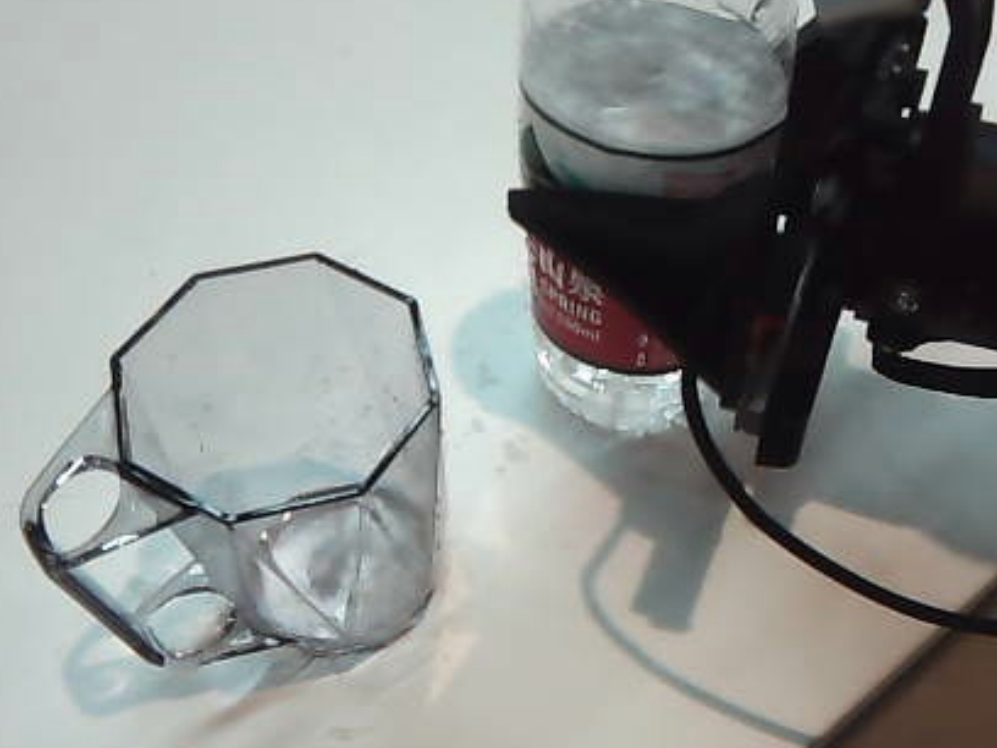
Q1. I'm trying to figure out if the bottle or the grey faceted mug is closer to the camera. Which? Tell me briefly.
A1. The bottle is in front.

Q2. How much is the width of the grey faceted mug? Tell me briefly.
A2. My estimate is 4 in.

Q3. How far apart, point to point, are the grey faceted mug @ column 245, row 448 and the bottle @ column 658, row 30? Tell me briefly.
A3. About 7 in, straight-line.

